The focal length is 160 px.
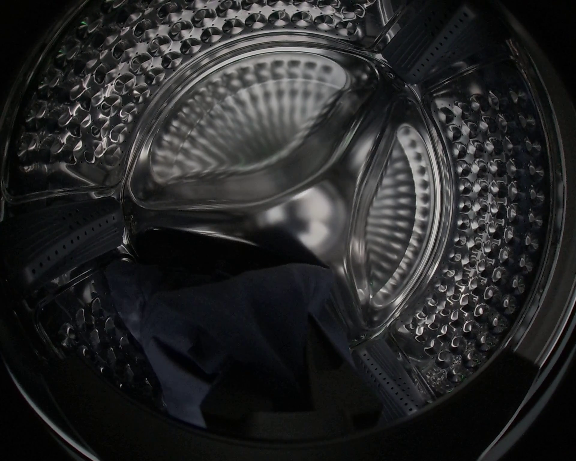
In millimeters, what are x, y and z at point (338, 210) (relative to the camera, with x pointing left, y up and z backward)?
(-51, 20, -153)

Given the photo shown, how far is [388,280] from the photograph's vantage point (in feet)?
0.734

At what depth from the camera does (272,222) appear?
15.4 centimetres

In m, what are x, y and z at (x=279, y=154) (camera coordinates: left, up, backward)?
(0.008, 0.075, -0.146)

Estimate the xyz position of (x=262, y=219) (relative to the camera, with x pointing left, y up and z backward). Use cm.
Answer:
(2.5, 1.1, -15.4)

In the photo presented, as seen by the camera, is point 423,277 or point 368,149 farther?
point 423,277

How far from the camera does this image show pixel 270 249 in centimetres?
15.8

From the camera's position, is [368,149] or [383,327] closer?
[368,149]

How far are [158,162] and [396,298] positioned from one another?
0.425m

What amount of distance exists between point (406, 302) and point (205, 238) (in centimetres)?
33.5

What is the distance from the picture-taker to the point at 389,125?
159mm

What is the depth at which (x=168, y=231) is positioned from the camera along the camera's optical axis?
169mm

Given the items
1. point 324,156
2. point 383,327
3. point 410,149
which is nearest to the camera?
point 324,156

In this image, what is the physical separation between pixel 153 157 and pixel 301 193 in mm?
204

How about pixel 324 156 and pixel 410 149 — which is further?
pixel 410 149

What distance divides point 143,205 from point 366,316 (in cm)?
37.4

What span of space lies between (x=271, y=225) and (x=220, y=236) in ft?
0.195

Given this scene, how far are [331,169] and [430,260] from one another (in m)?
0.246

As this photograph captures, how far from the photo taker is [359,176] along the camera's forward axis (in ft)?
0.490

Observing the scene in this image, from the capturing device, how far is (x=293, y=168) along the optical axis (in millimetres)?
145

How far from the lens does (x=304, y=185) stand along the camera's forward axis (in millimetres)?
146

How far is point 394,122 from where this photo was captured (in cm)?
16.1

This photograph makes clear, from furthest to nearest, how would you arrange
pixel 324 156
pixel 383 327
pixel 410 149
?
pixel 383 327, pixel 410 149, pixel 324 156
